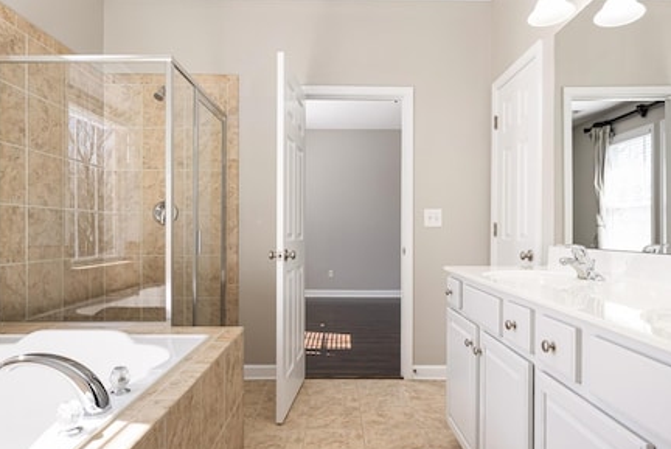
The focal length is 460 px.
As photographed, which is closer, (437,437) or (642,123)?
(642,123)

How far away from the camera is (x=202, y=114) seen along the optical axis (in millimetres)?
2735

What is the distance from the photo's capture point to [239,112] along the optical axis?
319cm

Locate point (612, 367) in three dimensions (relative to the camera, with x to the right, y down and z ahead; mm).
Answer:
(545, 282, 873)

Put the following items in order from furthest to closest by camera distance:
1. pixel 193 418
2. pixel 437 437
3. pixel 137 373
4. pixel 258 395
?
pixel 258 395
pixel 437 437
pixel 137 373
pixel 193 418

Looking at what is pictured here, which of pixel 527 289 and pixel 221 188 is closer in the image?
pixel 527 289

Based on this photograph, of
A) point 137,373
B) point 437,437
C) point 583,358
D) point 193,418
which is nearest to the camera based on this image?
point 583,358

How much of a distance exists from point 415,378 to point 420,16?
2.48 metres

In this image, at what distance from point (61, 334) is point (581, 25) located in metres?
2.45

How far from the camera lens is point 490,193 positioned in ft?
10.3

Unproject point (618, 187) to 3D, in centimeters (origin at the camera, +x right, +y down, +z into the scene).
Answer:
(104, -13, 168)

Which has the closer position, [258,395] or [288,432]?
[288,432]

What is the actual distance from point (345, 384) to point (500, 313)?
1.77 meters

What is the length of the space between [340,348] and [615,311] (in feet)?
10.0

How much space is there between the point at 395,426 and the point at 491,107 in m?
2.14

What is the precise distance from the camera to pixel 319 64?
3207 mm

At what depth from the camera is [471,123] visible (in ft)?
10.4

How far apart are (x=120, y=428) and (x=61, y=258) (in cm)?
158

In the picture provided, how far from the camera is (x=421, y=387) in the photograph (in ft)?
9.55

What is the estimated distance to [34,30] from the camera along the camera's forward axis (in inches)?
97.9

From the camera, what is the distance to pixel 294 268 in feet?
9.00

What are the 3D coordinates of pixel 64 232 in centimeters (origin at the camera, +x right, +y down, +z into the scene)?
(-135, 5, 230)

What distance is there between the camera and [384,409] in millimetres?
2546
